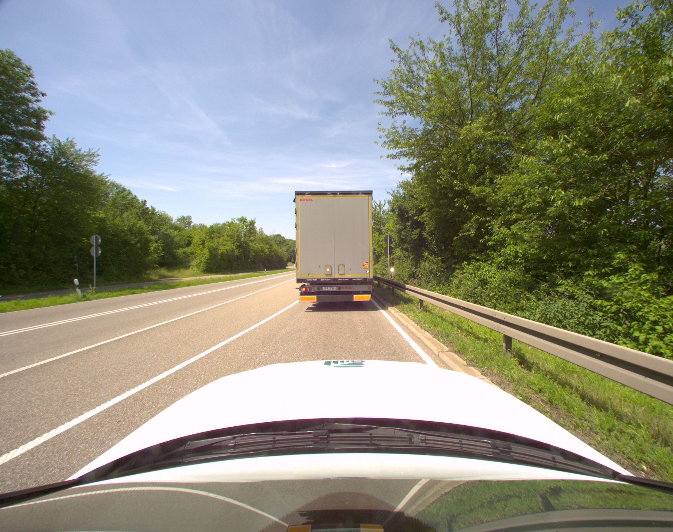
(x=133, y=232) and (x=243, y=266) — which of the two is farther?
(x=243, y=266)

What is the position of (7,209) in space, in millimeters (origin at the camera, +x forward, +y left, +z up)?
(16884, 22378, 3646)

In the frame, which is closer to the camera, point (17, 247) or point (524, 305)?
point (524, 305)

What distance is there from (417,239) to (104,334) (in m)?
14.3

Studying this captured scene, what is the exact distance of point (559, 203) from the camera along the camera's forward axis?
5.02m

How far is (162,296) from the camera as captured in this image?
525 inches

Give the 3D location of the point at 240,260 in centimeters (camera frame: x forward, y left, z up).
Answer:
(5720, 2294, 87)

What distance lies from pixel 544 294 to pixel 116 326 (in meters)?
10.7

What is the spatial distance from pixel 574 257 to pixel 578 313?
1.28 metres

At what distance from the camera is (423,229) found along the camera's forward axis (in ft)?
48.3

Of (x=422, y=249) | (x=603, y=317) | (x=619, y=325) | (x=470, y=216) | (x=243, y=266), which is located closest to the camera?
(x=619, y=325)

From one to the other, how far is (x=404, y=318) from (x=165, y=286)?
64.3 ft

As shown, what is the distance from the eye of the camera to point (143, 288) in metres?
18.2

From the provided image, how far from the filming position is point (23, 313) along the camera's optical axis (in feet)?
28.5

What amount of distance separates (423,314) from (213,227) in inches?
3153

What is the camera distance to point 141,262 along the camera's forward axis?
89.8 feet

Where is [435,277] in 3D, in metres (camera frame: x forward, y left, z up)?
(13.66, -5.13, -0.66)

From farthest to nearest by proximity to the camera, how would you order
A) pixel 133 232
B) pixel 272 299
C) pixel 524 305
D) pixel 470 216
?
pixel 133 232
pixel 272 299
pixel 470 216
pixel 524 305

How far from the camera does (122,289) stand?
17.7 metres

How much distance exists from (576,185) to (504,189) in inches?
69.5

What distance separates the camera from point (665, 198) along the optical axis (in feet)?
14.5

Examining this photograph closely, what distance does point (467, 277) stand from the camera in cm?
927

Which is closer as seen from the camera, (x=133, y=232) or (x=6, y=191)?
(x=6, y=191)
